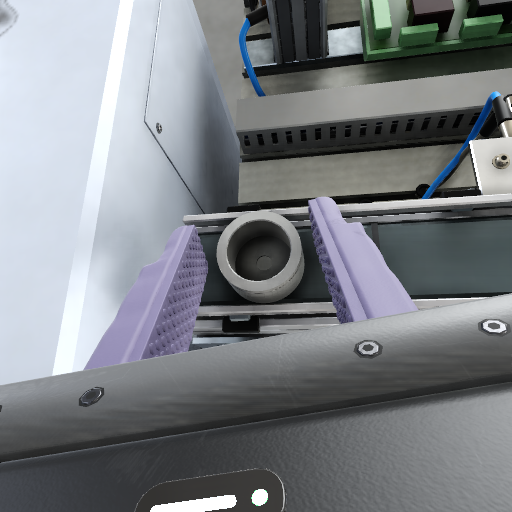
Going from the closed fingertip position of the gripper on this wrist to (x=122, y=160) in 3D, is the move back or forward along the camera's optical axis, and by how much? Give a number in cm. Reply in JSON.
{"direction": "forward", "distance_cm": 5.5}

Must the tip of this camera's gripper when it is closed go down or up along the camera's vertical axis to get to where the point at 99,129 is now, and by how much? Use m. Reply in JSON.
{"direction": "up", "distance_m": 0.062}

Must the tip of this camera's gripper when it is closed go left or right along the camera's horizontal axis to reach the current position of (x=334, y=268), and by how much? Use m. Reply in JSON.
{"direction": "right", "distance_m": 0.023}

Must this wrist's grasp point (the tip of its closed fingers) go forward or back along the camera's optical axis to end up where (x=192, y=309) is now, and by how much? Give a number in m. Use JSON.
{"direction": "back", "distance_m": 0.035}

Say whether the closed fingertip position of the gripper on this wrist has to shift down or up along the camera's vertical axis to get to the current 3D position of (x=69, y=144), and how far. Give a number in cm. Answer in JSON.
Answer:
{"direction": "up", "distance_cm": 5.3}

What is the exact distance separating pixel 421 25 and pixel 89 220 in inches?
12.39

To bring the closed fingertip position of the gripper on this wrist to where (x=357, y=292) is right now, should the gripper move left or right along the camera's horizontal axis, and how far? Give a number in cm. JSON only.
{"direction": "right", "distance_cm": 2.6}

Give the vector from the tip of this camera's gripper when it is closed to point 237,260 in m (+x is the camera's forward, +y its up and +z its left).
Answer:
(0.016, -0.012, 0.010)

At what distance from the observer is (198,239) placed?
0.182 metres

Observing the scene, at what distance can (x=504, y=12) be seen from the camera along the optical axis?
326mm

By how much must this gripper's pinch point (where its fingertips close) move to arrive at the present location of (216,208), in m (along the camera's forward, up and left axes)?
(0.267, 0.045, 0.045)

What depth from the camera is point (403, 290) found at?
0.099 m

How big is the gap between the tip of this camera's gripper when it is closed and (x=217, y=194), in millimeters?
285

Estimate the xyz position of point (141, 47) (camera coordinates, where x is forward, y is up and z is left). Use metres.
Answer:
(0.275, 0.145, 0.080)

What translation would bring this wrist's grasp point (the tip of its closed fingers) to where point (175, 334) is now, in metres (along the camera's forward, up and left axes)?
(-0.060, -0.034, 0.026)

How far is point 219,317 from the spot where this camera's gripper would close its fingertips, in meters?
0.048

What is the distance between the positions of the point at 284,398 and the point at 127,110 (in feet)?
0.775

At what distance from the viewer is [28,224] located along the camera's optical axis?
208 millimetres

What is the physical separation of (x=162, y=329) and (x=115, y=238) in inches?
4.98

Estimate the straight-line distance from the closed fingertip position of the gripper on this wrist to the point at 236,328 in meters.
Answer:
0.046
